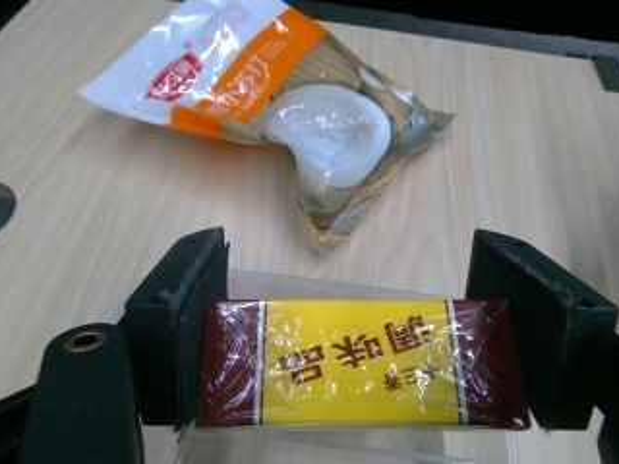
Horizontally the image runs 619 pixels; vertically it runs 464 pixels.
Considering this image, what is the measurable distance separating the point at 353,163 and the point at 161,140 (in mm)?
138

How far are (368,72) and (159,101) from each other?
14.4 cm

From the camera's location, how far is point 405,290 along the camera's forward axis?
0.242 meters

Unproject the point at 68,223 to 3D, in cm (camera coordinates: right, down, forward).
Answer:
(-14.9, -0.5, 25.9)

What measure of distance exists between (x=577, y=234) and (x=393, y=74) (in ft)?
0.599

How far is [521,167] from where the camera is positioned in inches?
11.61

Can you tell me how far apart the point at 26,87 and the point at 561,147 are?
1.332 feet

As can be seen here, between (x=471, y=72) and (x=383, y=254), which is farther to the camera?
(x=471, y=72)

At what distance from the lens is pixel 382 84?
296 millimetres

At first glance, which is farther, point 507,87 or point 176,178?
point 507,87

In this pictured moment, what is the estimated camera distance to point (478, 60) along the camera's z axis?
1.170 feet

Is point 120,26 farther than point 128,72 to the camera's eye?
Yes

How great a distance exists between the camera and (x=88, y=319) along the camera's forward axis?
0.743 feet

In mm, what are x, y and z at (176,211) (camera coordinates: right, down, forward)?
(-84, -13, 266)

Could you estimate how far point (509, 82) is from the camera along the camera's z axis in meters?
0.343

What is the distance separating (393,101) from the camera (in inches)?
11.46

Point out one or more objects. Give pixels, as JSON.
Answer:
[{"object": "yellow-and-maroon packet", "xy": [364, 364]}]

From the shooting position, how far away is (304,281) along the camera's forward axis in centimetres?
24.3
